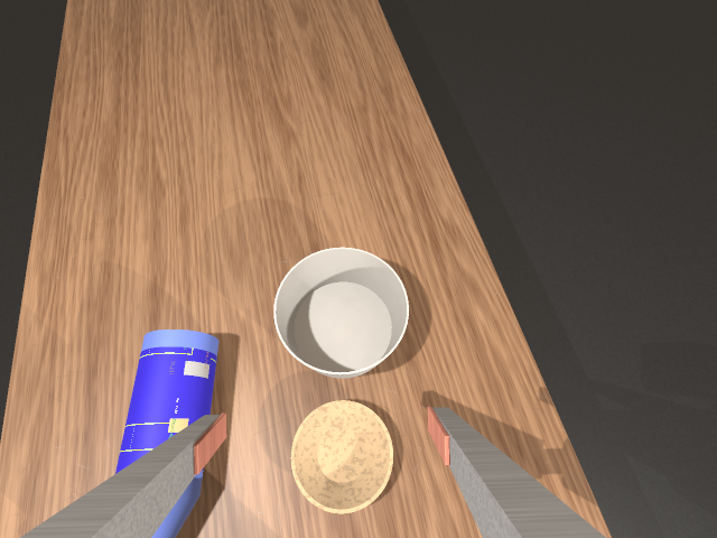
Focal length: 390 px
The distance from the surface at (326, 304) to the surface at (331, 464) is 0.150 metres.
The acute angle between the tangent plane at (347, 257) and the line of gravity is 8°.
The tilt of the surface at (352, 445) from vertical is 90°.
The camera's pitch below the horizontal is 64°.
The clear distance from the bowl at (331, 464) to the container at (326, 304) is 0.020 metres.
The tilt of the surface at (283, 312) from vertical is 8°.
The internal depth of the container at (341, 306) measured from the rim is 0.058 metres.
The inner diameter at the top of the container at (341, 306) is 0.116 metres.
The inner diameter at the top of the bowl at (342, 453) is 0.080 metres.
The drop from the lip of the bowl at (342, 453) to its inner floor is 0.018 metres.
